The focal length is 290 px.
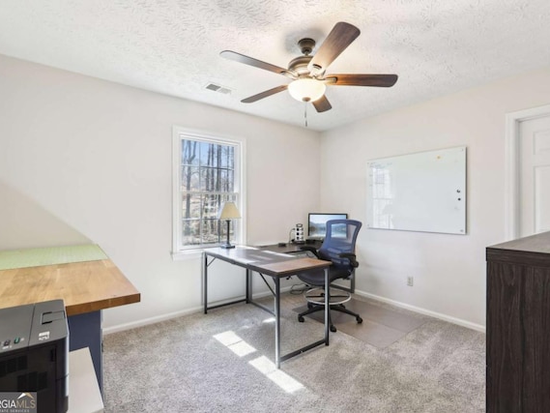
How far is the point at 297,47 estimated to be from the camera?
2.23 meters

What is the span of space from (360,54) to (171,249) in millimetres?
2706

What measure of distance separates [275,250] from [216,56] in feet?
7.14

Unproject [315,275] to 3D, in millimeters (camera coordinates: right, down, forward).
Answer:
(442, 738, 3065)

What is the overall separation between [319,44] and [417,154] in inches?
76.3

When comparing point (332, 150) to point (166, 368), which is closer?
point (166, 368)

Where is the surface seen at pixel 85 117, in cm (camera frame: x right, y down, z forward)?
(-181, -85, 280)

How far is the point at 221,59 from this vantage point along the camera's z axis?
8.01 ft

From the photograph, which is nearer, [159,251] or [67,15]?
[67,15]

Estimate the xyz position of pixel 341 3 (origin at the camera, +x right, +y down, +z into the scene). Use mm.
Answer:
(409, -1238, 1732)

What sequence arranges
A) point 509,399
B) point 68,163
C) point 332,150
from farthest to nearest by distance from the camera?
point 332,150
point 68,163
point 509,399

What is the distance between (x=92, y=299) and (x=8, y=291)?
466mm

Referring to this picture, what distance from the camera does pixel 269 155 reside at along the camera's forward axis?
4.10m

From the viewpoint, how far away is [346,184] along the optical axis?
4.28m

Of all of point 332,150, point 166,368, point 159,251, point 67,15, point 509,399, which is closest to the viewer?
point 509,399

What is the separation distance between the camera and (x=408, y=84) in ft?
9.43

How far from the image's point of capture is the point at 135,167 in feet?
10.0

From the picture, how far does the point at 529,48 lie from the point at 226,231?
3.44 meters

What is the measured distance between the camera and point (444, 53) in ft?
7.48

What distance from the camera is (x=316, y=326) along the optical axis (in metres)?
3.01

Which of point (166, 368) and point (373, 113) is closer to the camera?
point (166, 368)

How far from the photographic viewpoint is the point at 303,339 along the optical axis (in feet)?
8.88

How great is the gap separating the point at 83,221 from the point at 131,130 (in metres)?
1.02
